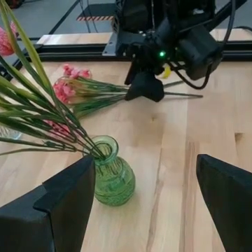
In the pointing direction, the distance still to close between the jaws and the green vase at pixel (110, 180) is 7.6 inches.
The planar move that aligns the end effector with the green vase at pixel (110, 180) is 1.2 inches to the left and 5.2 inches down.
